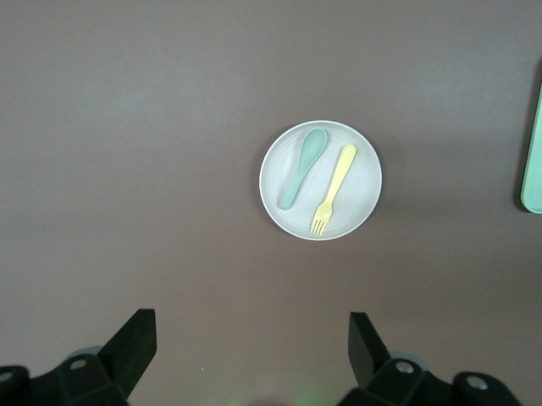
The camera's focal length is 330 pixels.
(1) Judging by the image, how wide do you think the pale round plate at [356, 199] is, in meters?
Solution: 0.20
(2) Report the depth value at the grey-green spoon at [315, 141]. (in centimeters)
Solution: 53
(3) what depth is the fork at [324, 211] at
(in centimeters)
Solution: 56
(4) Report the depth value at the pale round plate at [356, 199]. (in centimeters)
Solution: 56
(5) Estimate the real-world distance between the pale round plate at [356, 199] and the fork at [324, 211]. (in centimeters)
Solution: 6
